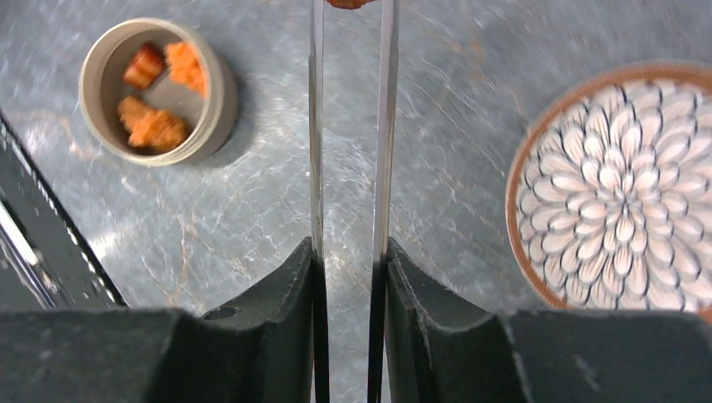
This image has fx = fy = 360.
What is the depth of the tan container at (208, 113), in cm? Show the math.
True span ≈ 12.1 cm
Edges: (79, 92), (236, 92)
Span in the image = 236 − 79 = 157 px
Depth = focal length × true span ÷ span in the image = 360 × 12.1 ÷ 157 = 27.7 cm
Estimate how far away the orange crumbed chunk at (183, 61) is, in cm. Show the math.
True span ≈ 3.6 cm
Edges: (180, 42), (189, 88)
Span in the image = √((189 − 180)² + (88 − 42)²) = 47 px
Depth = focal length × true span ÷ span in the image = 360 × 3.6 ÷ 47 = 27.6 cm
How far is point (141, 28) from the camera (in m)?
0.291
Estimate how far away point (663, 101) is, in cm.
27.4
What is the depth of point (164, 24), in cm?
28.3
